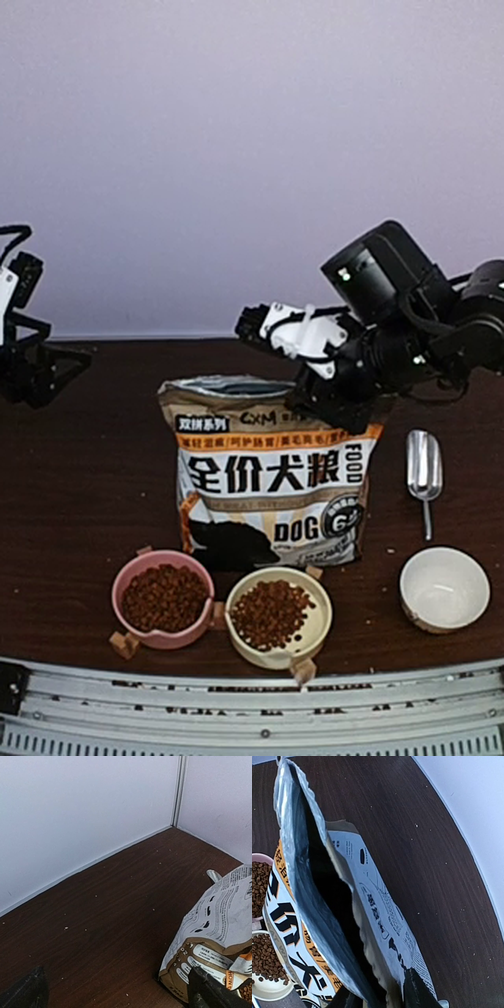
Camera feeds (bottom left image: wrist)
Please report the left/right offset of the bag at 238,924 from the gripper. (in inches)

6.0 in right

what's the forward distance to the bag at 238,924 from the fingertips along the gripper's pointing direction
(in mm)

approximately 86 mm

